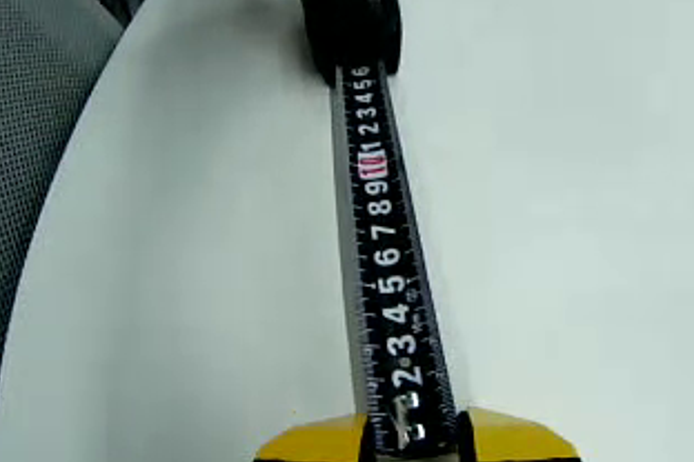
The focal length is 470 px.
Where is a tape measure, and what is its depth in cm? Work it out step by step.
Location: (392, 305)
Edge pixels: (346, 270), (423, 255)
Size in pixels = √((423 − 346)² + (270 − 255)²) = 78 px
Physical size ≈ 2.4 cm
Distance = focal length × physical size / size in pixels = 470 × 2.4 / 78 = 14.5 cm
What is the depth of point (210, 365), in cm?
13.9
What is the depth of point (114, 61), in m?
0.266
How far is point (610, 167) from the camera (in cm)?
18.0
